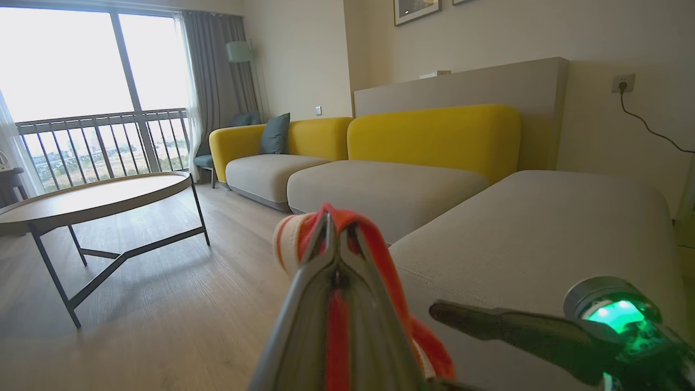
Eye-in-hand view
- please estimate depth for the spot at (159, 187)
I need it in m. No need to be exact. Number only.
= 1.1
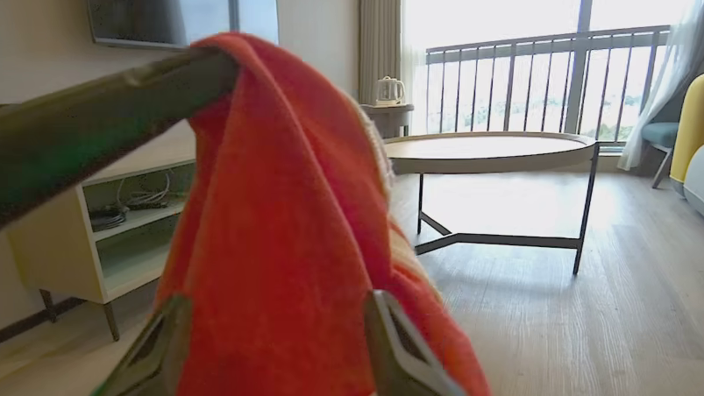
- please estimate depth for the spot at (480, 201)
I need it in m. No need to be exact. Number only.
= 2.5
